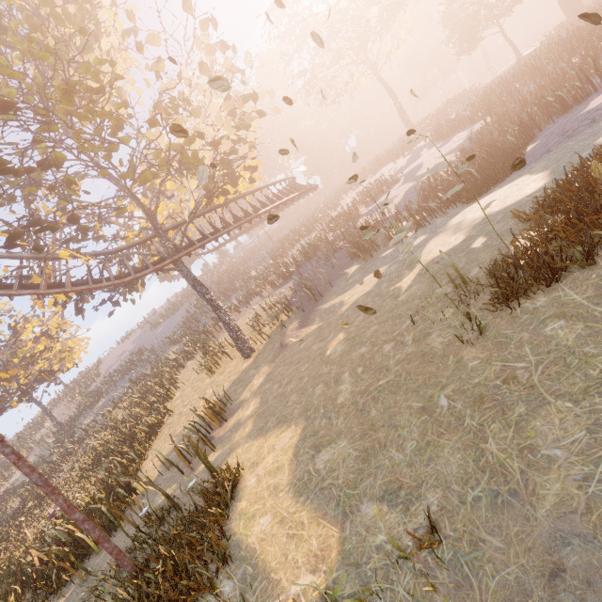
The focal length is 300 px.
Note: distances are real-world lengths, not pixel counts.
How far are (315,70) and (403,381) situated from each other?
3962cm

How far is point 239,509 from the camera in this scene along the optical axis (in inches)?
216

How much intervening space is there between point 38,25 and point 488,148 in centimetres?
1950

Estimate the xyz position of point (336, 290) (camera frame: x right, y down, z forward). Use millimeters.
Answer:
(1842, -565, 15719)

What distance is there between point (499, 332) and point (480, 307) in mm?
738

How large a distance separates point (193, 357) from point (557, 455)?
24.9m

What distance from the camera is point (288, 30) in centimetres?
3750

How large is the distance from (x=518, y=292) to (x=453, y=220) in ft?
26.3

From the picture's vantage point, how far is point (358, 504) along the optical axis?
394 centimetres

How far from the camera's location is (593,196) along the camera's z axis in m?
5.43

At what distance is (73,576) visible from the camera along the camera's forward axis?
880 cm

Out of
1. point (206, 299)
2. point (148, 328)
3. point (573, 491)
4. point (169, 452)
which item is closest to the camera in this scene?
point (573, 491)

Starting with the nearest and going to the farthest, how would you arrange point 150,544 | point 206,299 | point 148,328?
point 150,544, point 206,299, point 148,328

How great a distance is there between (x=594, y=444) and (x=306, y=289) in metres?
14.8

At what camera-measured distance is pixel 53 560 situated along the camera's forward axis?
361 inches

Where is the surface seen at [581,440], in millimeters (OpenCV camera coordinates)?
(2593, 1290, 2779)

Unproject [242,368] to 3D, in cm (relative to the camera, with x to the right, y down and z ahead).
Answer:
(-305, 349, 1564)

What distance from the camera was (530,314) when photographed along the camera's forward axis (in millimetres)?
4355

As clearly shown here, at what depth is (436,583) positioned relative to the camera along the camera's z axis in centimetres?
276

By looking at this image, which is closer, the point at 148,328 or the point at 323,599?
the point at 323,599

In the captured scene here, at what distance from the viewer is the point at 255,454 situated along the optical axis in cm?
694

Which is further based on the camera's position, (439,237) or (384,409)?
(439,237)

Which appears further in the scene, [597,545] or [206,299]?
[206,299]
